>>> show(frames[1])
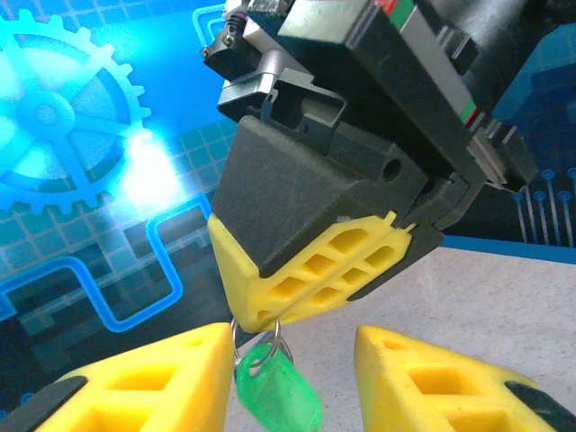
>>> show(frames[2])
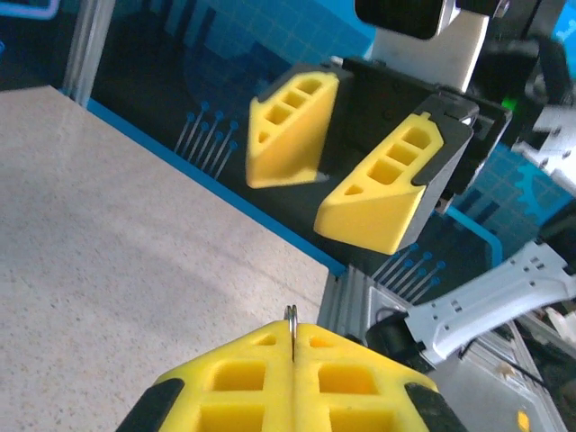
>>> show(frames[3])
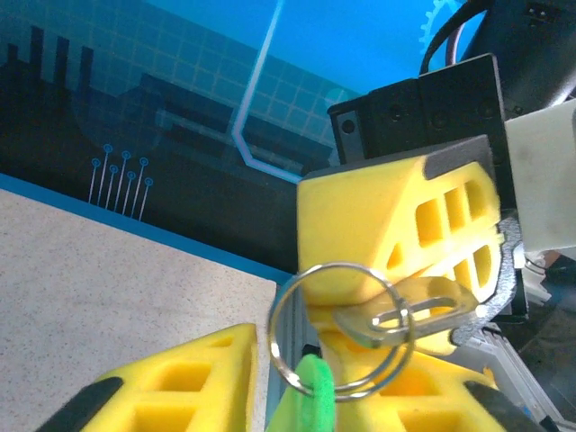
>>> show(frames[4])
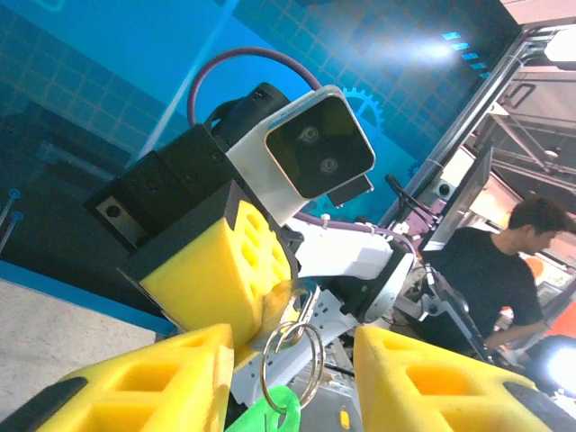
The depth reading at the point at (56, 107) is 580 mm.
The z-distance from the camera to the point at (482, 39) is 713 mm.
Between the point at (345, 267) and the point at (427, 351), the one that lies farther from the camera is the point at (345, 267).
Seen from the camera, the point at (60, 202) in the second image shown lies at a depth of 515 mm.
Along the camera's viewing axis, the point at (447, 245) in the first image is 775 mm out.
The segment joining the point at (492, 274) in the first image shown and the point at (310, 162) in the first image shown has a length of 620 mm.
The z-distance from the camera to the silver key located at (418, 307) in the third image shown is 67 mm.
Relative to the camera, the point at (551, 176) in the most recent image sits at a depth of 4237 mm.
